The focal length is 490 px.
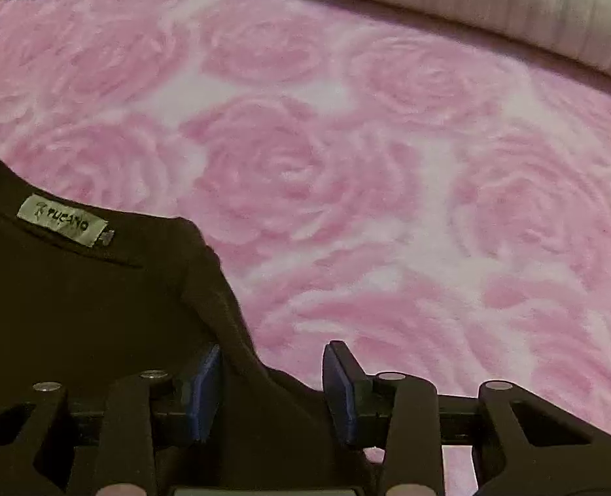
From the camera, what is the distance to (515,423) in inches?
3.06

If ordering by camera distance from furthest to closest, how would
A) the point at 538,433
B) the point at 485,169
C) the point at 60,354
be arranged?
the point at 485,169 > the point at 60,354 > the point at 538,433

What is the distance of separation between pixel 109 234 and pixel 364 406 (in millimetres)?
177

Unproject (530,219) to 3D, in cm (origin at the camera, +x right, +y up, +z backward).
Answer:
(12.6, 1.6, -24.8)

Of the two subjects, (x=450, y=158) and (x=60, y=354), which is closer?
(x=60, y=354)

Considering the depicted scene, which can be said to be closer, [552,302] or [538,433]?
[538,433]

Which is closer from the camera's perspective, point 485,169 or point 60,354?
point 60,354

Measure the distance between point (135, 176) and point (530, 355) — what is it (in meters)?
0.23

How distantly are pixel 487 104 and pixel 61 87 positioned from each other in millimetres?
307

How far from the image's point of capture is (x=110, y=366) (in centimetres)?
17.4

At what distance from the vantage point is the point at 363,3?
15.01 inches

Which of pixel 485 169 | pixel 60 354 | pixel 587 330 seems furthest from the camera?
pixel 485 169

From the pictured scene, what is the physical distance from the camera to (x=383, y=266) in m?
0.23

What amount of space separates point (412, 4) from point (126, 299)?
32.5 cm

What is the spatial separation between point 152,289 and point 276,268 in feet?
0.20

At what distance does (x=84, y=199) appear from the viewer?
25.2 cm

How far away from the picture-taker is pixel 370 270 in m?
0.23

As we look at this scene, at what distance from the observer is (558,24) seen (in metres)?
0.31

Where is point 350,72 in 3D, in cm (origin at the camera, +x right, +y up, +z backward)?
(3.3, 12.2, -31.9)

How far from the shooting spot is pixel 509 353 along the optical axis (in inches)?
8.04

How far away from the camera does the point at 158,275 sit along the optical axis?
19.9 centimetres

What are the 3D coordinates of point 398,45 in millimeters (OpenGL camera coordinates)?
(73, 155, -345)

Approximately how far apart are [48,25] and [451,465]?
1.538ft
